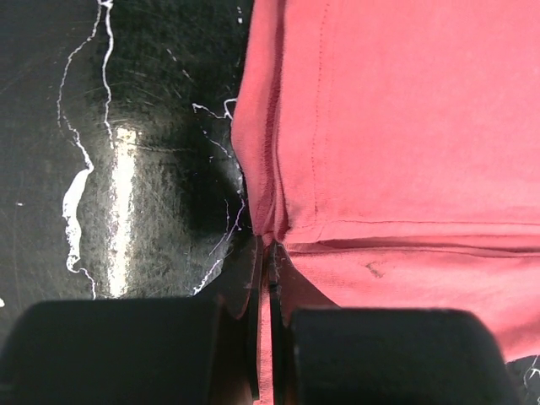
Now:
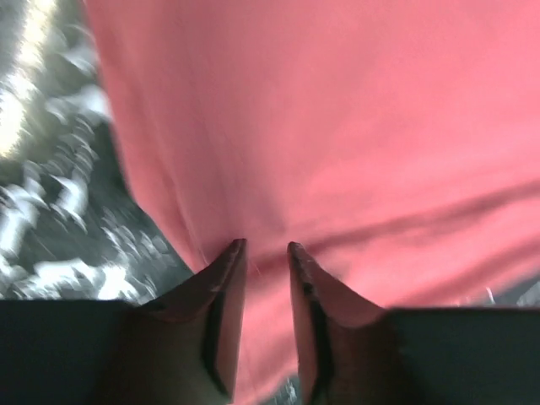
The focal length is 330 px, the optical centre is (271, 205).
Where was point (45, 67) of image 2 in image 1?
out of view
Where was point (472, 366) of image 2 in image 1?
on the gripper
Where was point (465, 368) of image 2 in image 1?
on the gripper
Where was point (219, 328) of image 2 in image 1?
on the gripper
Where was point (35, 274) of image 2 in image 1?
out of view
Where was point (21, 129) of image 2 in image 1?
out of view
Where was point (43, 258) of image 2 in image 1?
out of view
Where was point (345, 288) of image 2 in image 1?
on the gripper
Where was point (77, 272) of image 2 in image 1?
out of view
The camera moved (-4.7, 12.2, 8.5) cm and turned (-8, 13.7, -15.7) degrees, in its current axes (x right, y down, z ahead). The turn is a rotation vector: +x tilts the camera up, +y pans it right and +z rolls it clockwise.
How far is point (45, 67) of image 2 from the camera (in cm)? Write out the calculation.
Same point in image 1: out of view, so can't triangulate
Depth ≈ 10.4 cm
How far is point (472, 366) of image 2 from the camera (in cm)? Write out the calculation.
Same point in image 1: it moves with the camera, so can't triangulate
Depth ≈ 3.0 cm
